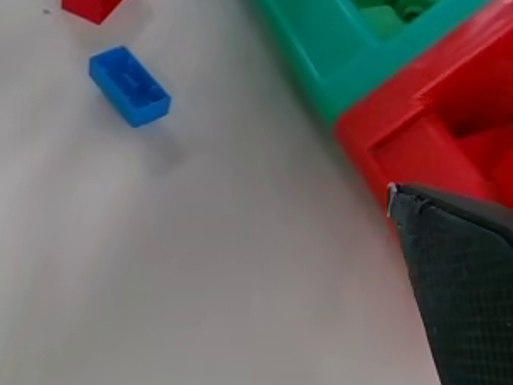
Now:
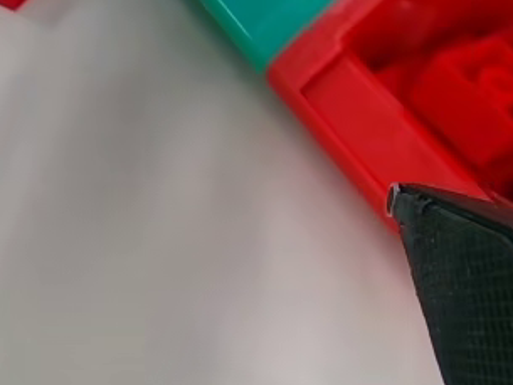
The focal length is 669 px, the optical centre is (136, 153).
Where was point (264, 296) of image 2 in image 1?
[302, 373]
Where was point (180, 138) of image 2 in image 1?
[237, 184]
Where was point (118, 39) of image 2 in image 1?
[187, 70]
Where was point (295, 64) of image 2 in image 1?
[367, 120]
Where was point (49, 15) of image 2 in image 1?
[118, 39]
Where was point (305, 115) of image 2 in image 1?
[372, 178]
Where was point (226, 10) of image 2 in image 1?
[300, 52]
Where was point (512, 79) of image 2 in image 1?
out of view
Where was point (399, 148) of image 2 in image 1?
hidden
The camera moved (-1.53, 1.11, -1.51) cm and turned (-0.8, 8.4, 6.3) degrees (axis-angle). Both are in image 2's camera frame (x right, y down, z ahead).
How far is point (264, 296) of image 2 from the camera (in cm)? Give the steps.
In image 1: (302, 373)
Lens distortion: small
Without the rotation = (302, 373) rotated by (0.8, -8.4, -6.3) degrees = (222, 343)
Parallax in y = 343 − 296 = 47 px
Pixels from centre = 343 − 153 = 190 px
Depth = (focal length × move down − pixels from centre × move ahead) / parallax = (669 × 1.11 − 190 × (-1.51)) / 47 = (742.59 − (-286.9)) / 47 = 1029.49 / 47 = 21.9 cm
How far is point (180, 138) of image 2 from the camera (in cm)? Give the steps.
In image 1: (237, 184)
Lens distortion: small
Without the rotation = (237, 184) rotated by (0.8, -8.4, -6.3) degrees = (141, 169)
Parallax in x = 141 − 180 = -39 px
Pixels from centre = 141 − 136 = 5 px
Depth = (focal length × move right − pixels from centre × move ahead) / parallax = (669 × (-1.53) − 5 × (-1.51)) / (-39) = (-1023.57 − (-7.55)) / (-39) = -1016.02 / (-39) = 26.1 cm
